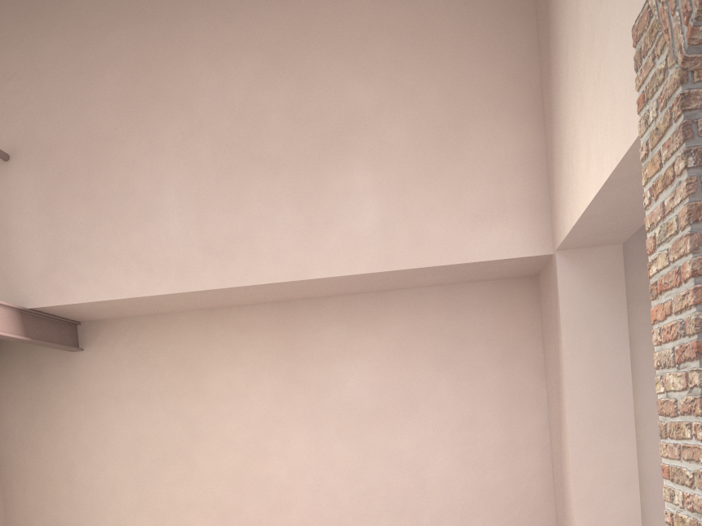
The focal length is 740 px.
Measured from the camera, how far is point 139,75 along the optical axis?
199 inches

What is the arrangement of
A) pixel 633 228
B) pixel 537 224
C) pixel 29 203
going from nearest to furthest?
pixel 633 228 → pixel 537 224 → pixel 29 203

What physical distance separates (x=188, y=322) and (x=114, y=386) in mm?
724

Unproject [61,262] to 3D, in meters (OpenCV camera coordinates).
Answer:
(-1.82, 0.01, 4.89)

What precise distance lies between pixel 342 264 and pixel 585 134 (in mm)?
1674

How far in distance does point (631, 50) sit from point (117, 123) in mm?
3272

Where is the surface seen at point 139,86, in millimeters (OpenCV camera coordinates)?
(-1301, -1038, 5049)

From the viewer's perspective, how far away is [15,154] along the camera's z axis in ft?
16.6

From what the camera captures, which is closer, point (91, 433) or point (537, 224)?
point (537, 224)

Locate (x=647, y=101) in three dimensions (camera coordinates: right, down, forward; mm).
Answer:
(971, -510, 2604)

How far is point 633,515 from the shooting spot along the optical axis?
162 inches

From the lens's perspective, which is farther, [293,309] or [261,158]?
[293,309]

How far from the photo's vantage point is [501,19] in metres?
4.87

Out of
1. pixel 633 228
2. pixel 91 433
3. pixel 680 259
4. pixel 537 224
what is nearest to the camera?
pixel 680 259

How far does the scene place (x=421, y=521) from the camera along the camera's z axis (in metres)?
4.95

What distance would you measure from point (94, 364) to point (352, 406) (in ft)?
6.29

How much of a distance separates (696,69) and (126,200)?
355 cm

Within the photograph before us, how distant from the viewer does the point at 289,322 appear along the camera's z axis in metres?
5.35

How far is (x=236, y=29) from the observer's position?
5.05 metres

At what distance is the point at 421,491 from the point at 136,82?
126 inches

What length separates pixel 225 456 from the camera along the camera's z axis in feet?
17.1

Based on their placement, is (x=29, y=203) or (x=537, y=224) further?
(x=29, y=203)

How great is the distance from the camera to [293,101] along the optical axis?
4919mm
